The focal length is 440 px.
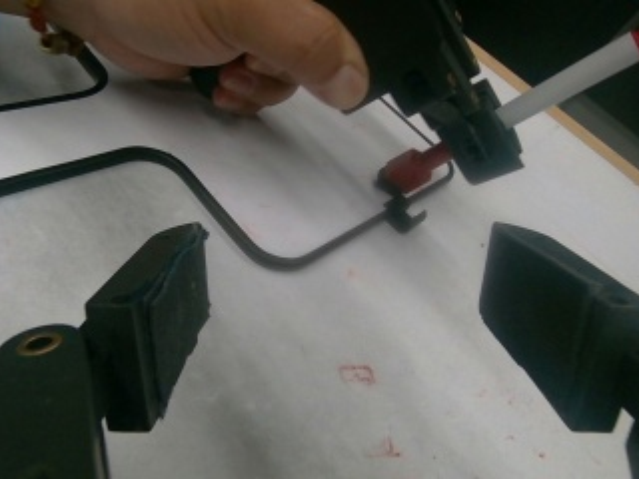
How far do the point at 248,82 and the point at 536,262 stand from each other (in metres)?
0.146

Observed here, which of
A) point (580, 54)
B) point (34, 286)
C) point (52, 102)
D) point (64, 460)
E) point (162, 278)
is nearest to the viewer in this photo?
point (64, 460)

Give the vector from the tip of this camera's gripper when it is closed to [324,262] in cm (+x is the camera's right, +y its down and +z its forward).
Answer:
(-0.4, 0.4, 7.7)

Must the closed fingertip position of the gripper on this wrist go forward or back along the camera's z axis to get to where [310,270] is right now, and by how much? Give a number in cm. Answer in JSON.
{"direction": "forward", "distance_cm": 7.2}

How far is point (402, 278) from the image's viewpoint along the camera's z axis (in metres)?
0.203

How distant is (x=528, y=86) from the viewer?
1.482ft

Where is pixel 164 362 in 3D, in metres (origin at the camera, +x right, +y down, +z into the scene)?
(-0.027, 0.021, 0.075)

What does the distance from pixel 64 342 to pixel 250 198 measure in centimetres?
13.2

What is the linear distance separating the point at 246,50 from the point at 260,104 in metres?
0.055

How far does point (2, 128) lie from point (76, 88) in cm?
4.4

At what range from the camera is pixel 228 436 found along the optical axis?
13.2 cm

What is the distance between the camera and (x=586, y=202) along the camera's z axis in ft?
1.057

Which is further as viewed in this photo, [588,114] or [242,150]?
[588,114]

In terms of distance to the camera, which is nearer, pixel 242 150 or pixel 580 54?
pixel 242 150

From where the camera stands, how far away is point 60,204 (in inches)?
6.25

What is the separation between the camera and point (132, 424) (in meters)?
0.070

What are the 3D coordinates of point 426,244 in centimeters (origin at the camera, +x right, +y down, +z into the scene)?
(5.4, 0.3, 22.4)

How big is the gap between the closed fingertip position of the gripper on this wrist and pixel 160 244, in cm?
4.7

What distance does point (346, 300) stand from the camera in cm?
18.2

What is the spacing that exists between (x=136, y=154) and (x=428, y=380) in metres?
0.153

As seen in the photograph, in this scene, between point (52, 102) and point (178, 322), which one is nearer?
point (178, 322)

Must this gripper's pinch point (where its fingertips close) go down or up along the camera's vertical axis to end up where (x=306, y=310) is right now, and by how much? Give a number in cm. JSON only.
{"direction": "down", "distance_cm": 2.2}

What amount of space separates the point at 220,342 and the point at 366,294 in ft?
0.221

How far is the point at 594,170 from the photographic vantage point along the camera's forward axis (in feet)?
1.189

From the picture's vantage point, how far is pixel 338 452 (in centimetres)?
14.2

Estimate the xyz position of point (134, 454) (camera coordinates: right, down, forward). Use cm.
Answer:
(-5.2, 6.0, 12.0)

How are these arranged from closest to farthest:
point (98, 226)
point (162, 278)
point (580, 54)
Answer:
point (162, 278) → point (98, 226) → point (580, 54)
